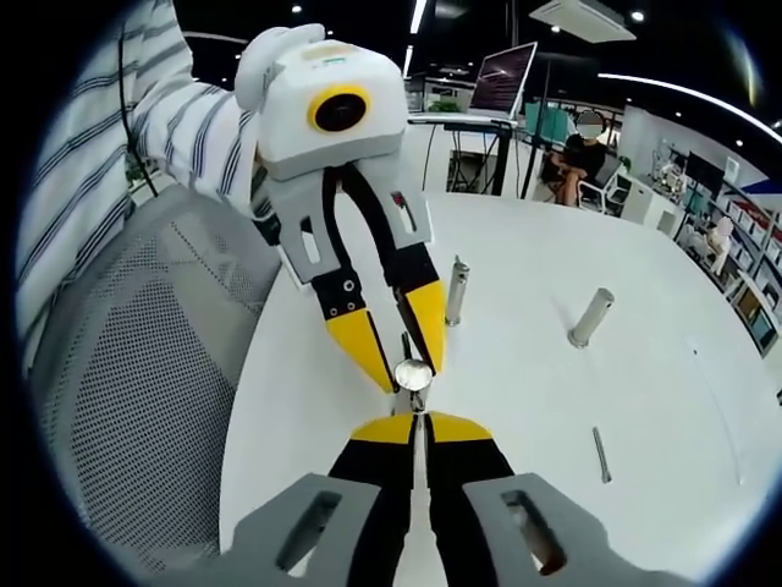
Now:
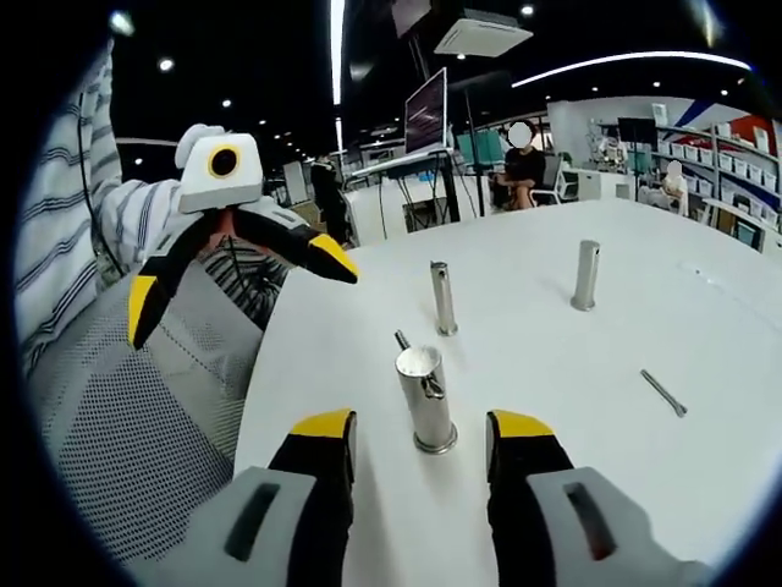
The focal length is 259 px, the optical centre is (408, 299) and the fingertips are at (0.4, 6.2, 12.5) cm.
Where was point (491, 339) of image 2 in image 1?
[485, 344]
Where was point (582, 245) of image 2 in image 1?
[599, 291]
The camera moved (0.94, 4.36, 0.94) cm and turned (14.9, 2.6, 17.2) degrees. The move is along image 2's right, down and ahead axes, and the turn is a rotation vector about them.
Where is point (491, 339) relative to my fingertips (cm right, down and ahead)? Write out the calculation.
In image 1: (485, 344)
Lens distortion: small
With the camera's turn undone = (485, 344) rotated by (-14.9, -2.6, -17.2) degrees = (498, 391)
Disparity in y = 391 − 339 = 52 px
Pixels from centre = 391 − 299 = 92 px
Depth = (focal length × move down − pixels from centre × move ahead) / disparity = (259 × 4.36 − 92 × 0.94) / 52 = (1129.24 − 86.48) / 52 = 1042.76 / 52 = 20.1 cm
Right of the camera ≈ 6.8 cm
Down from the camera ≈ 3.3 cm
From the fingertips = (right, down, depth) − fingertips = (6.8, 3.3, 20.1) − (0.4, 6.2, 12.5) = (6.4, -2.9, 7.6) cm
Would closing now pinch that exact spot? no
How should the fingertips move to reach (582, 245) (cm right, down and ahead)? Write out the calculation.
In image 1: (599, 291)
Lens distortion: large, but it has little effect on this depth
With the camera's turn undone = (599, 291) rotated by (-14.9, -2.6, -17.2) degrees = (581, 304)
Disparity in y = 304 − 245 = 59 px
Pixels from centre = 304 − 299 = 5 px
Depth = (focal length × move down − pixels from centre × move ahead) / disparity = (259 × 4.36 − 5 × 0.94) / 59 = (1129.24 − 4.7) / 59 = 1124.54 / 59 = 19.1 cm
Right of the camera ≈ 15.7 cm
Down from the camera ≈ -4.9 cm
From the fingertips = (right, down, depth) − fingertips = (15.7, -4.9, 19.1) − (0.4, 6.2, 12.5) = (15.3, -11.1, 6.6) cm
Would closing now pinch that exact spot? no
